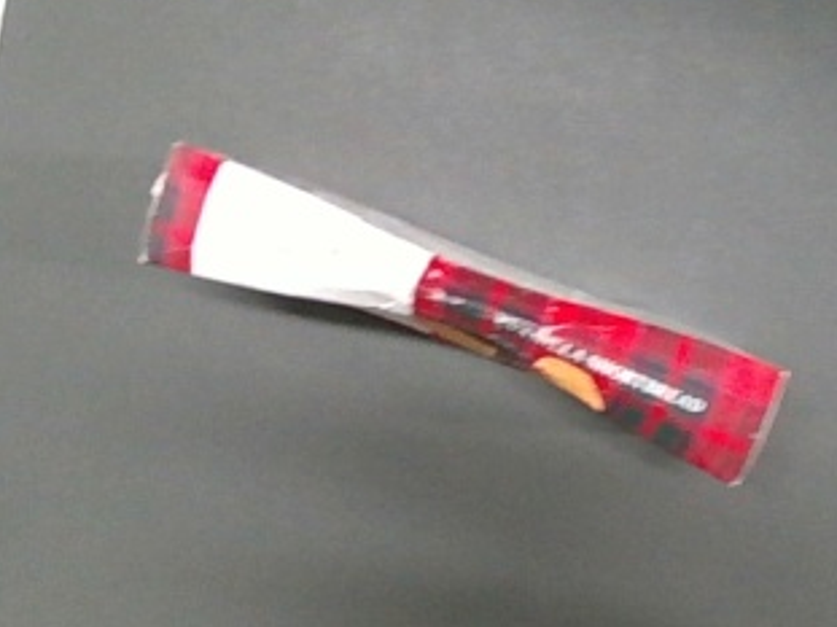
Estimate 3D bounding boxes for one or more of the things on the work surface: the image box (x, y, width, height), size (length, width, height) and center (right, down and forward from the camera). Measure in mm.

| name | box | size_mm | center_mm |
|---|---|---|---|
| red plaid snack packet | [143, 145, 646, 339] | [228, 47, 109] | [27, 1, 386] |

